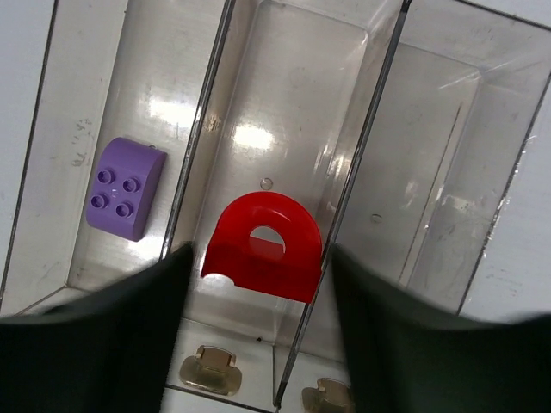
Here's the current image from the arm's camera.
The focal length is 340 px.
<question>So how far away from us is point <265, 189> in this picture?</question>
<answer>8.8 inches</answer>
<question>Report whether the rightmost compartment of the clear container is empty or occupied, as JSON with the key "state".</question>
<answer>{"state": "empty"}</answer>
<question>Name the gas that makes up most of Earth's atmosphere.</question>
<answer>Nitrogen</answer>
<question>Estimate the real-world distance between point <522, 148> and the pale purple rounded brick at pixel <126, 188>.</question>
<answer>8.4 inches</answer>
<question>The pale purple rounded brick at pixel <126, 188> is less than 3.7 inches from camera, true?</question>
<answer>no</answer>
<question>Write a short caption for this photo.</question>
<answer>Toy pieces in a clear divided container</answer>
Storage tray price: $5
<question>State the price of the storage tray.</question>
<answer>The storage tray costs $5.</answer>
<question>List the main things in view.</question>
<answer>Purple toy brick, red arched piece, clear divided container, dark gripper fingers</answer>
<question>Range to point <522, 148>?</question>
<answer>6.4 inches</answer>
